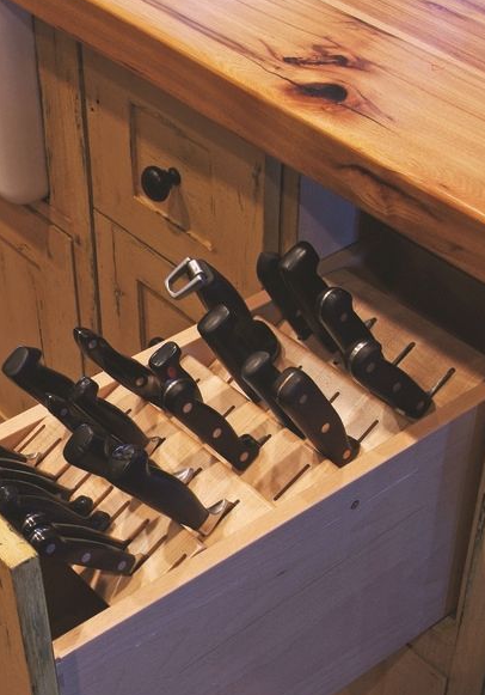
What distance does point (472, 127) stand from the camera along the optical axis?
2.80 ft

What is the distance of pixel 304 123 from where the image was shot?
0.87m

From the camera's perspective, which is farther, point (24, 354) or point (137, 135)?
point (137, 135)

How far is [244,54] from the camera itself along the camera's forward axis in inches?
36.8

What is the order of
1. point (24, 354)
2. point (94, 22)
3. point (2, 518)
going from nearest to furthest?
point (2, 518) < point (24, 354) < point (94, 22)

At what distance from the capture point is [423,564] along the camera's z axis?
37.9 inches

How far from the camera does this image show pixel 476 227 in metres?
0.79

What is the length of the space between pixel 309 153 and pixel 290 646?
0.34 meters

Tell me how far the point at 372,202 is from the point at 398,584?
29 centimetres

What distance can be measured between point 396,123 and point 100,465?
0.29 meters

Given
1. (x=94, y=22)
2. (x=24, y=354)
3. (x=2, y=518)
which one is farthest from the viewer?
(x=94, y=22)

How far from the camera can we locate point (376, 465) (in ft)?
2.71

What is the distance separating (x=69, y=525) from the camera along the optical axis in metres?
0.81

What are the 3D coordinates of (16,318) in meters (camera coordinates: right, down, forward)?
(-0.26, -0.03, 1.46)

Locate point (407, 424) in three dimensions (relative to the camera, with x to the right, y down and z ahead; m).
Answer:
(0.12, 0.05, 0.91)

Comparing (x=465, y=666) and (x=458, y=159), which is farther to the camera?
(x=465, y=666)

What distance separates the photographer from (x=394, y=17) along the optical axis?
97cm

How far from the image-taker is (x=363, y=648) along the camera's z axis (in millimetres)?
962

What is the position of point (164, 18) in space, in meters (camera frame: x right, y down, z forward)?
(-0.06, -0.25, 0.98)

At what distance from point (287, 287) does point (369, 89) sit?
148mm

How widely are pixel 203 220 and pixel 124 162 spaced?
107 mm

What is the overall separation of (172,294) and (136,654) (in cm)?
26
